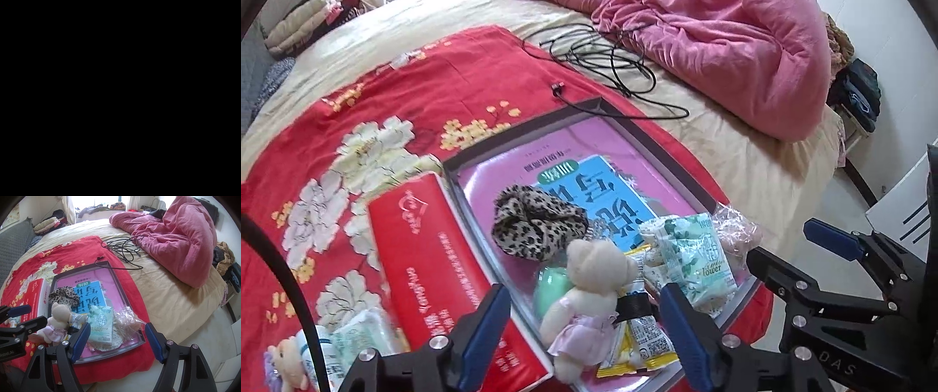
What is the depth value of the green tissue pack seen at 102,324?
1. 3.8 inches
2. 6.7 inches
2
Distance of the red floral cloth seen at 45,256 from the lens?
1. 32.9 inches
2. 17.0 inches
2
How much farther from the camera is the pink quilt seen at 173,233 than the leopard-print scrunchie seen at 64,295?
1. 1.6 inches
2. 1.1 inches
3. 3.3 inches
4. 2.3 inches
4
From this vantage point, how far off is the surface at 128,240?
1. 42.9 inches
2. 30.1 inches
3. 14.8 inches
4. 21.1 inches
4
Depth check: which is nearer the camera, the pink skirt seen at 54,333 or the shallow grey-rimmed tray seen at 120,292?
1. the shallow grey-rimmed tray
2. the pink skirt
2
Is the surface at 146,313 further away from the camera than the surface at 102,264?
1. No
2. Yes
1
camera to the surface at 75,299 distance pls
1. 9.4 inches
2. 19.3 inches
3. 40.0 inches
1
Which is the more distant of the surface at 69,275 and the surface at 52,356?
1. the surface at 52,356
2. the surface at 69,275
2
